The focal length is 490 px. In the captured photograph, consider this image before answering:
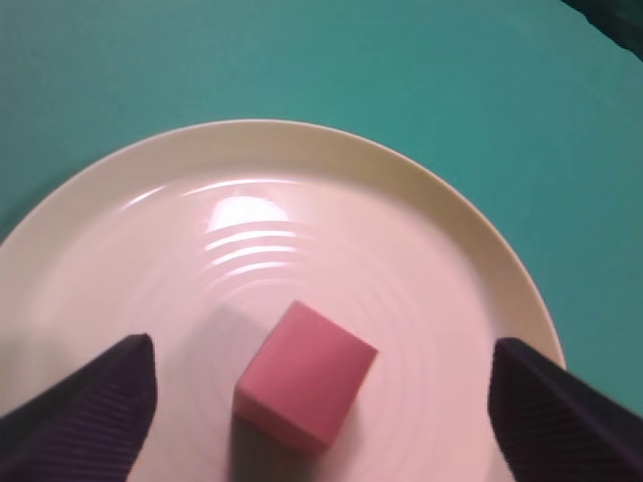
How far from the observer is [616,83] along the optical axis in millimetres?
292

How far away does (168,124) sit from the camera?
0.721 ft

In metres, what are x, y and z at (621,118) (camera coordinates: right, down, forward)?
(0.164, -0.057, 0.274)

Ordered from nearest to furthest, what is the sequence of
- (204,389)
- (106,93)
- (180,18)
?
(204,389) → (106,93) → (180,18)

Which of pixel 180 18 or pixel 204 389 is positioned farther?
pixel 180 18

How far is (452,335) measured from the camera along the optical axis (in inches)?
7.10

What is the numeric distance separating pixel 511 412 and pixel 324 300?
0.282 feet

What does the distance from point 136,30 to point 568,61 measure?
0.246 meters

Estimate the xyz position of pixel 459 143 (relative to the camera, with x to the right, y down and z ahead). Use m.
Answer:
(0.068, -0.040, 0.247)

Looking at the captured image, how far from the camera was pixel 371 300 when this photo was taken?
7.19 inches

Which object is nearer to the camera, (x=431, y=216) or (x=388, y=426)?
(x=388, y=426)

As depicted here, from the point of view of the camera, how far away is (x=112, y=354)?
99 millimetres

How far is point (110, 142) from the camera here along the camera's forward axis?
0.688 feet

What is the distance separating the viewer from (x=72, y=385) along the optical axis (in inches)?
3.43

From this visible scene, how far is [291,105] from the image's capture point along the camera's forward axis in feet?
0.791

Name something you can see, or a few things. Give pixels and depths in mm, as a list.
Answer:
- cream plate (403, 170): 203 mm
- reddish-pink cube block (306, 381): 132 mm

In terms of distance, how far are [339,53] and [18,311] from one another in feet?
0.645

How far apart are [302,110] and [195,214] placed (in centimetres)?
8.3
